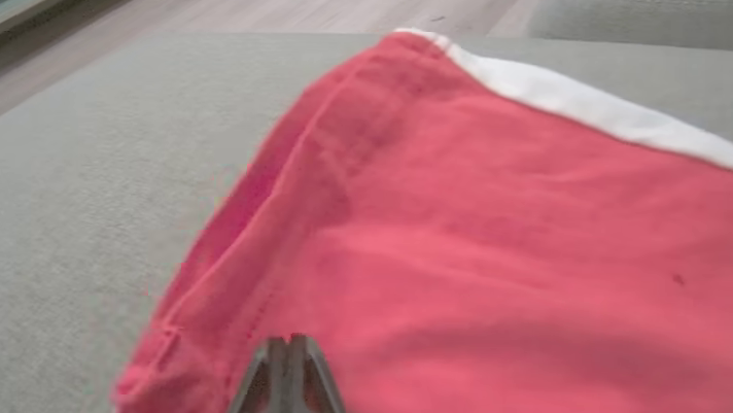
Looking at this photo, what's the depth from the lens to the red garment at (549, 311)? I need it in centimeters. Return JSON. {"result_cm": 10}
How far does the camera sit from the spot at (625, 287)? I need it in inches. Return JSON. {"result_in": 5}
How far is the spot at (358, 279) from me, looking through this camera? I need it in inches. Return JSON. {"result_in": 4}
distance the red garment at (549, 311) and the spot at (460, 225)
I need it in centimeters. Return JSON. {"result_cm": 3}
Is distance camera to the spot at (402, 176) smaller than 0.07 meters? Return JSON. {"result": false}
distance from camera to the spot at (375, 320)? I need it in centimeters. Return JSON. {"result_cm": 10}
